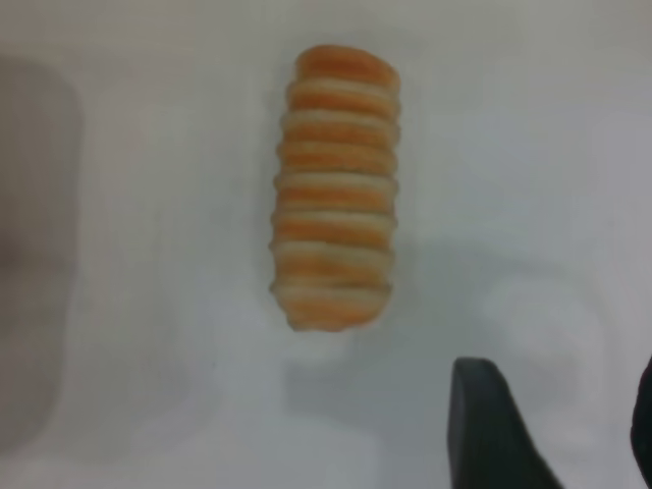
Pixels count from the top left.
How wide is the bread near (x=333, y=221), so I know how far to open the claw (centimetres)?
About 6.1 centimetres.
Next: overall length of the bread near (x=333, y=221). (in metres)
0.144 metres, roughly.
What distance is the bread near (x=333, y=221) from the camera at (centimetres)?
The camera is 30.1 centimetres from the bread near (x=333, y=221).
